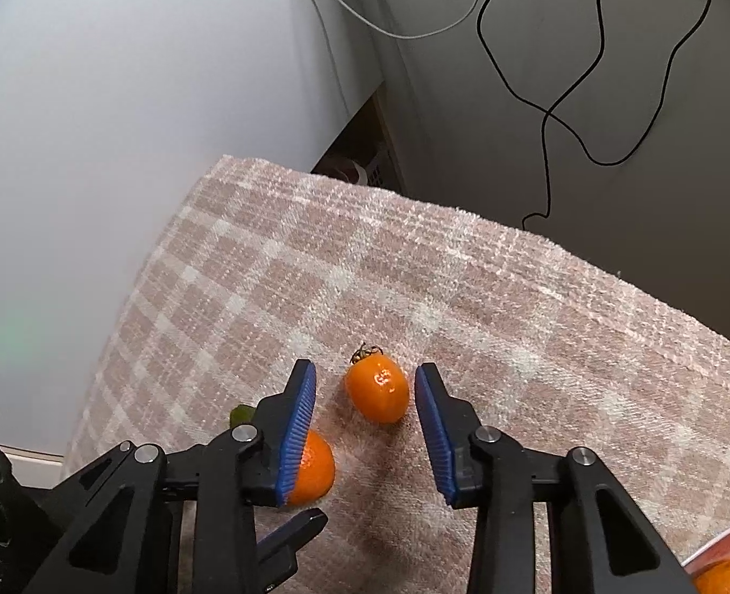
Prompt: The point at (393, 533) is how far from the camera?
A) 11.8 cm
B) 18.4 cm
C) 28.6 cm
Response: A

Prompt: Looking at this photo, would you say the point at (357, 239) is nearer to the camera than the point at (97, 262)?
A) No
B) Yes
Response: B

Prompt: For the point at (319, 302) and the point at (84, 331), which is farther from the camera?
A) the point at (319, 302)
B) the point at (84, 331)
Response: B

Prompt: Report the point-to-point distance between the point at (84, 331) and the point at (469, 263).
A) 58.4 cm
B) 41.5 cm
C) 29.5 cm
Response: C

